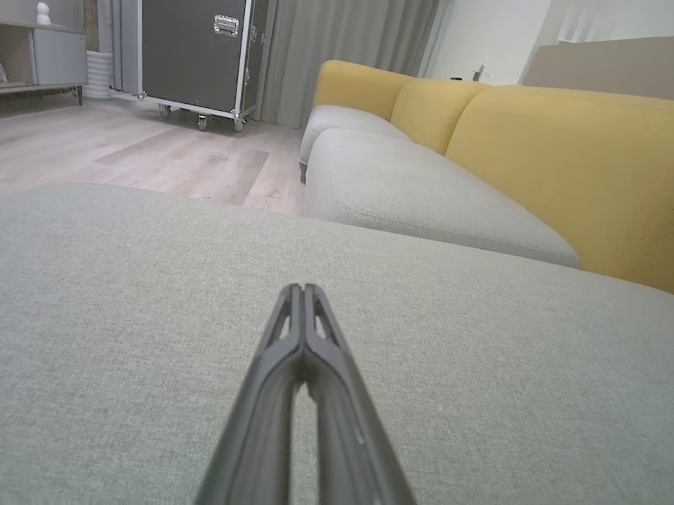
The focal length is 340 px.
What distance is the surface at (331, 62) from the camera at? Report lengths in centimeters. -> The z-distance from the camera to the surface at (331, 62) is 262.9 centimeters.
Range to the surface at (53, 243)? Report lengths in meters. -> The surface at (53, 243) appears at a camera distance of 0.269 meters.
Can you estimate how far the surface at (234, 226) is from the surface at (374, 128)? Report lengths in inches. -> The distance from the surface at (374, 128) to the surface at (234, 226) is 65.3 inches.
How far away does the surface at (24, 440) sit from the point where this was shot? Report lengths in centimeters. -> In camera coordinates, the surface at (24, 440) has a depth of 13.6 centimeters.
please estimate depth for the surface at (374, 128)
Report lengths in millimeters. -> The surface at (374, 128) is at a depth of 1873 millimeters.
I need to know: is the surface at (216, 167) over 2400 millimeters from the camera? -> No
